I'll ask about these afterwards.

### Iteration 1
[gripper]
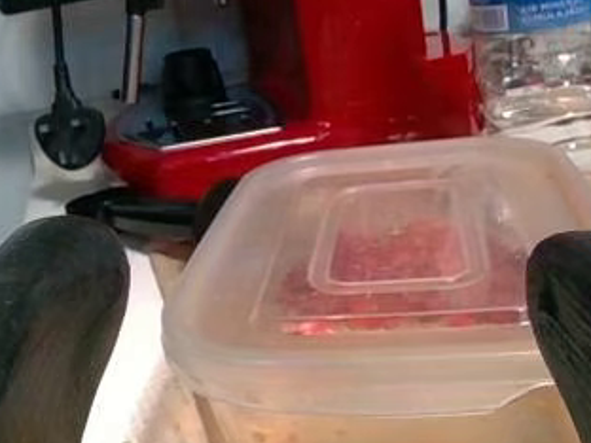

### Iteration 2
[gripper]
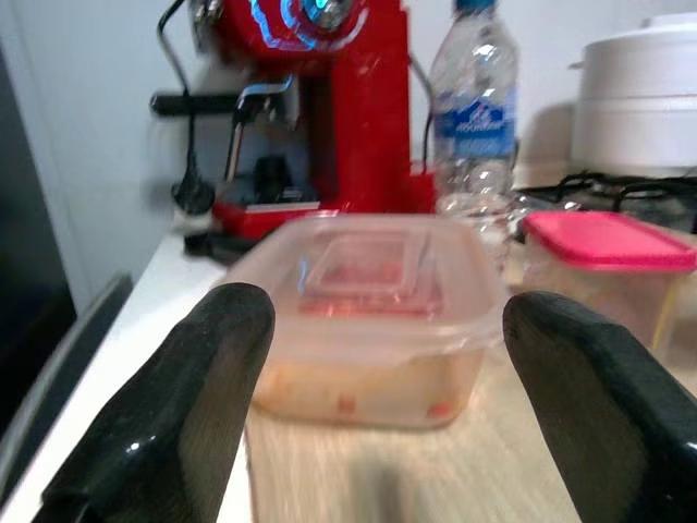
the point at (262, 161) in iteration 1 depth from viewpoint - 0.471 metres
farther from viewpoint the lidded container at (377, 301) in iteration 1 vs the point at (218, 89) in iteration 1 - The point at (218, 89) in iteration 1
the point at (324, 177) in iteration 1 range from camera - 0.328 metres
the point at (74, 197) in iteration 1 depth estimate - 0.519 metres
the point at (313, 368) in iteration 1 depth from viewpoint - 0.184 metres
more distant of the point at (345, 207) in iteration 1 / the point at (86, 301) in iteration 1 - The point at (345, 207) in iteration 1
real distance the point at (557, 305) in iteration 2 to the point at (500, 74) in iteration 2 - 0.275 metres
